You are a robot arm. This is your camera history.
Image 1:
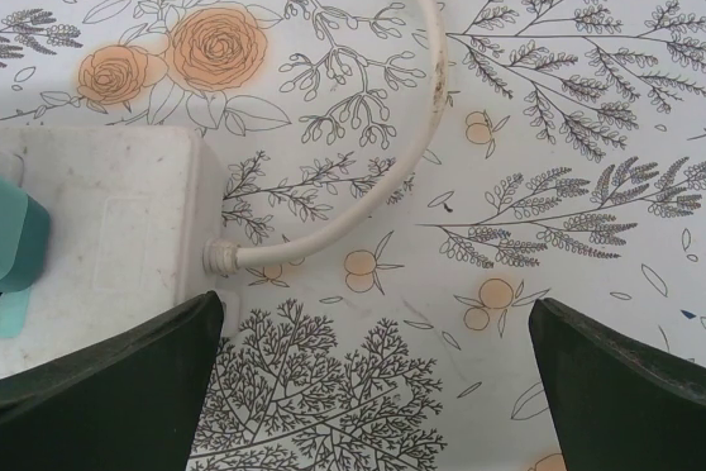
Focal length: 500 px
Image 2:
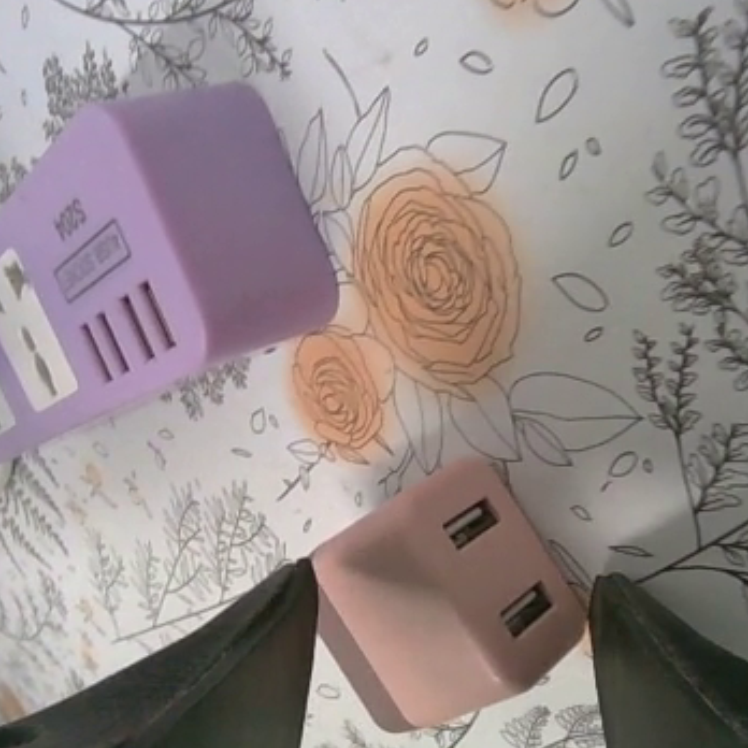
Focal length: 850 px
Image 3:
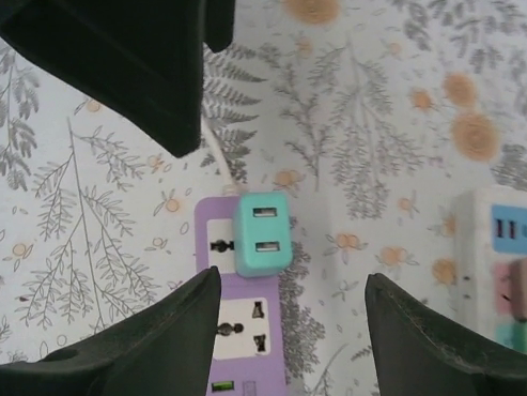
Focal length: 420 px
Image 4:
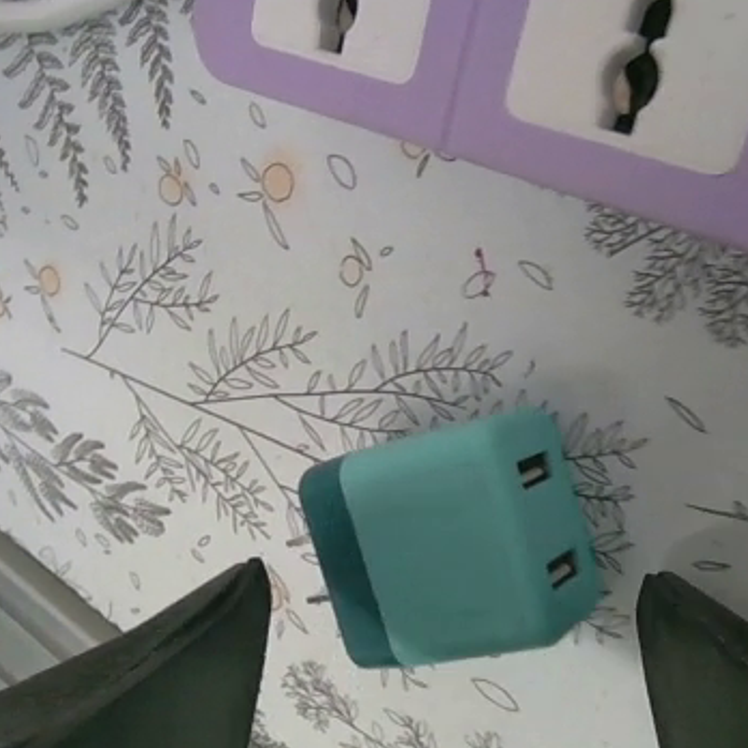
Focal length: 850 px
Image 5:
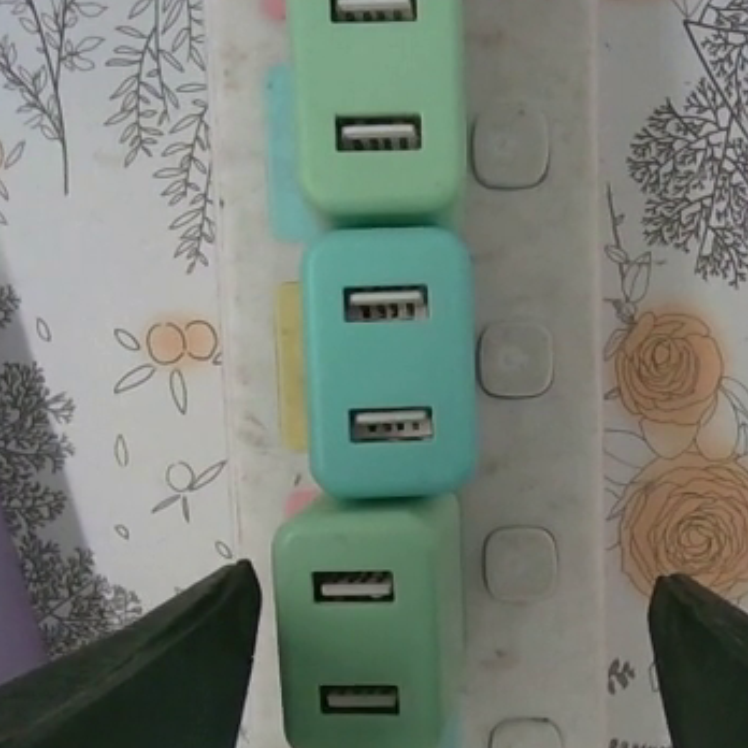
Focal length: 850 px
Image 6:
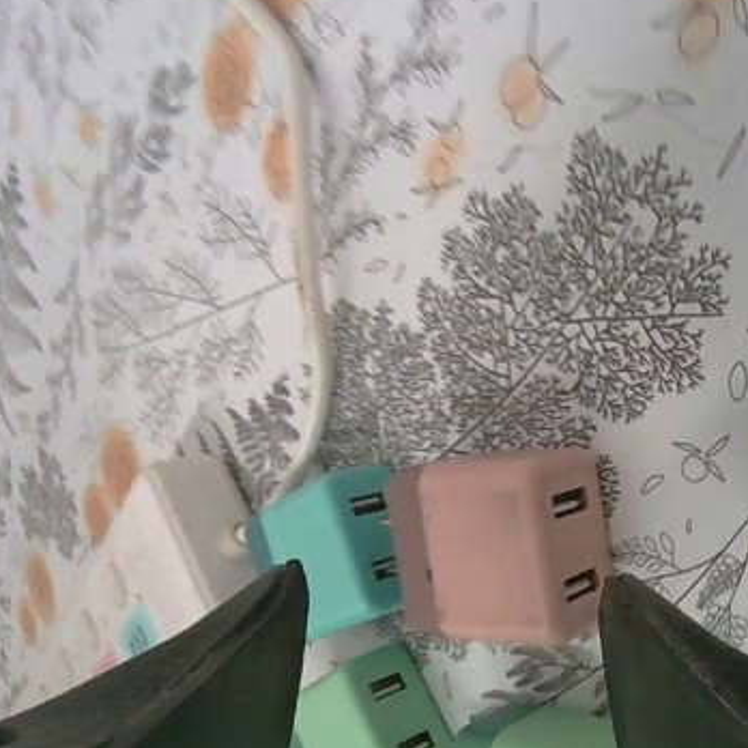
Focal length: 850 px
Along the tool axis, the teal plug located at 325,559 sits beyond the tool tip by 4.7 centimeters.
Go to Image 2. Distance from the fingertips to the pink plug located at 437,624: 0.8 centimeters.
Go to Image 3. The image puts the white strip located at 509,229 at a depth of 29.7 centimeters.
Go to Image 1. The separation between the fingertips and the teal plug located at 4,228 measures 9.9 centimeters.
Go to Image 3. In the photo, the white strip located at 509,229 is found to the right of the gripper.
